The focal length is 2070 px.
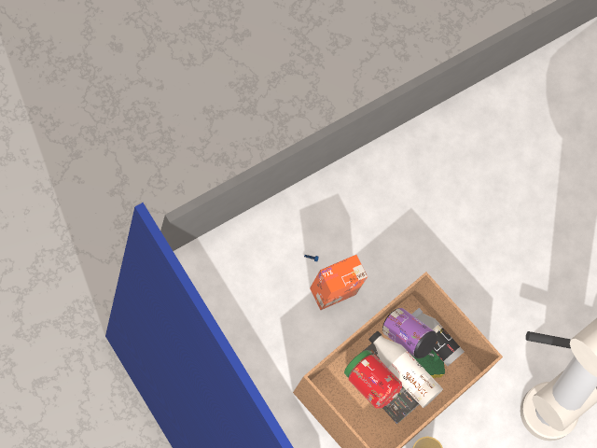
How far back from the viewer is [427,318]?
4.764 metres

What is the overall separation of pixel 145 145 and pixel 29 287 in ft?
1.649

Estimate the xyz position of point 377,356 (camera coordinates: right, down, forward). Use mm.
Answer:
(179, 300, 4706)

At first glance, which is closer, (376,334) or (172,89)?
(376,334)

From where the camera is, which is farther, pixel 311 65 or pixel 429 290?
pixel 311 65

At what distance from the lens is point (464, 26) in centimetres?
578.8

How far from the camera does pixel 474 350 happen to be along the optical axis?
4.781 meters

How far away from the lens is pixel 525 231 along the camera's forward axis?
4.958 m

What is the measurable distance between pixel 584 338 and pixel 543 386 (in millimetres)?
577

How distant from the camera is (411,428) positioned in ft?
15.657

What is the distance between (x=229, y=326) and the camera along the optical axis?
4.785 metres

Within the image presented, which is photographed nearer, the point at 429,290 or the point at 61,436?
the point at 429,290

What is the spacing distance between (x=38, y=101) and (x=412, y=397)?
4.869ft

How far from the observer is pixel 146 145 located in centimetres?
555.2

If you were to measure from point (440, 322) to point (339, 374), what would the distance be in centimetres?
27.2

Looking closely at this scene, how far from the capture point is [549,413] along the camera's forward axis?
4.660 meters

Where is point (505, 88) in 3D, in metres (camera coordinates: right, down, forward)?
(0.506, -0.332, 5.059)

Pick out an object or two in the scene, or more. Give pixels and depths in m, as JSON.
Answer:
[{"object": "jar", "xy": [373, 379], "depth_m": 4.583}, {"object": "box", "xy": [338, 282], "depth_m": 4.684}]
